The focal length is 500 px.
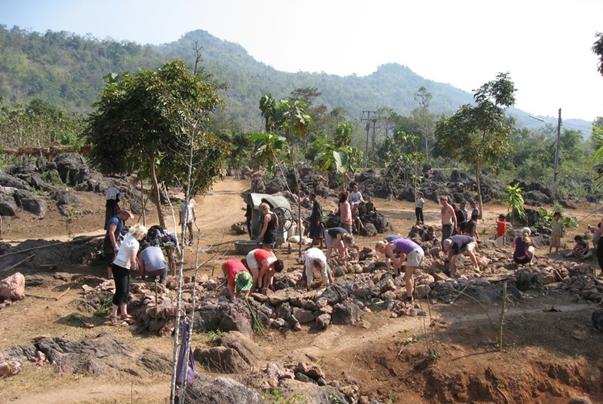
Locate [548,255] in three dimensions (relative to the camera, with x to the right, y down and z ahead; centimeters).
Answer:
(685, 148, 1380)

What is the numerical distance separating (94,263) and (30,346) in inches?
170

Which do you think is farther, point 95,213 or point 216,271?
point 95,213

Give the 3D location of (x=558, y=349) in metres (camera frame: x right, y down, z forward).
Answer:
(3.61, 2.08, 7.00)

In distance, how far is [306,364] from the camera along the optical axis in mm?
6352

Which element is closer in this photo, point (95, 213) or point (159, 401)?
point (159, 401)

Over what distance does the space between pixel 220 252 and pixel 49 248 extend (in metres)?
3.91

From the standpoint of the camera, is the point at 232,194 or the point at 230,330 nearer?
the point at 230,330

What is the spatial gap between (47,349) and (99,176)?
1656 centimetres

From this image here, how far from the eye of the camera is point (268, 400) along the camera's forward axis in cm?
520

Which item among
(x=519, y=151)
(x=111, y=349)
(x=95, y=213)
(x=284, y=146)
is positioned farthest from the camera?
(x=519, y=151)

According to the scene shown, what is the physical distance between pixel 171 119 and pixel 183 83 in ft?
3.33

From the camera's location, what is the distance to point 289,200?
20125mm

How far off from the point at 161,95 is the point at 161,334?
188 inches

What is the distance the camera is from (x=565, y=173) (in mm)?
37594

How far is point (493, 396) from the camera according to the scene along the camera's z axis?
6281mm

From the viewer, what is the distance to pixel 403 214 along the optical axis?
23422 mm

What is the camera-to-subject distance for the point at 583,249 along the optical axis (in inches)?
529

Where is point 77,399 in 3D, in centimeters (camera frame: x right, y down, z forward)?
(-231, 203, 513)

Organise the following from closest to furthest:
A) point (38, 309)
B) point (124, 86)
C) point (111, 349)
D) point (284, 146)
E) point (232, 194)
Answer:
point (111, 349)
point (38, 309)
point (124, 86)
point (284, 146)
point (232, 194)

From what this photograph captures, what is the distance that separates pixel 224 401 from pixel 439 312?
4.62 meters

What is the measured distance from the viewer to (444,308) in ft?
27.5

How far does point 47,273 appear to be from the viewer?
920 centimetres
